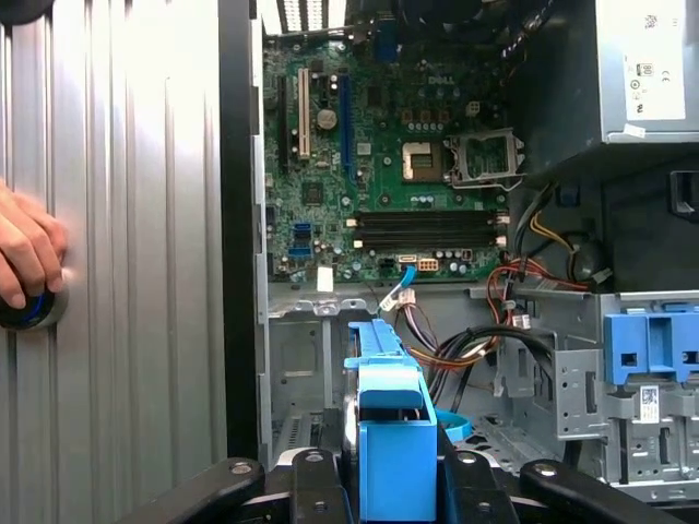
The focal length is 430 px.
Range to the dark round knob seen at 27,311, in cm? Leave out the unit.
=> 39.7
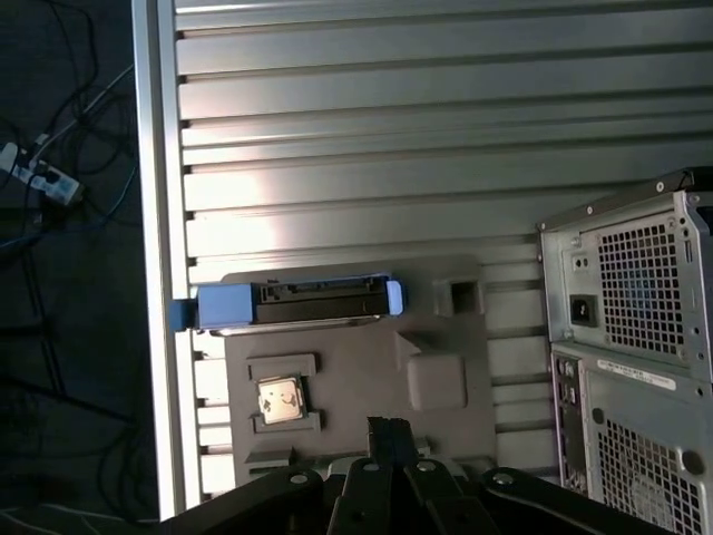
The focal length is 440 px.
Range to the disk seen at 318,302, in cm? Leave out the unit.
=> 21.9
